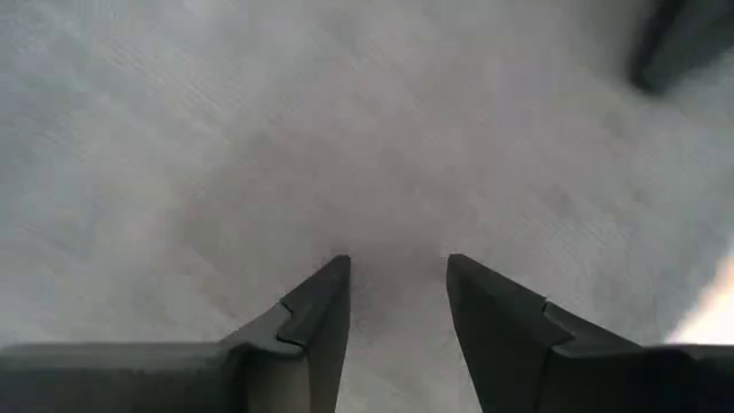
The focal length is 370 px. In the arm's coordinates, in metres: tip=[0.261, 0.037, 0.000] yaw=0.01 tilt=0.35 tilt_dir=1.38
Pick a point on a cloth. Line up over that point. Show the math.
Cloth: at (229, 137)
Where the gripper would land: (398, 267)
Error right in the picture ≈ -0.055 m
Error up in the picture ≈ 0.044 m
Picture right, in the arm's axes = (cos(yaw), sin(yaw)) = (cos(0.01), sin(0.01)) = (1.000, 0.010)
Picture up, in the arm's axes = (-sin(yaw), cos(yaw)) = (-0.010, 1.000)
Move = error right × picture right + error up × picture up = -0.055 × (1.000, 0.010) + 0.044 × (-0.010, 1.000) = (-0.055, 0.043) m
New position = tip + move = (0.261, 0.037) + (-0.055, 0.043) = (0.206, 0.080) m
Distance to move = √((-0.055)² + 0.043²) = 0.070 m
Lined up to begin with (within 0.02 m)? 0.070 ≥ 0.02, so no
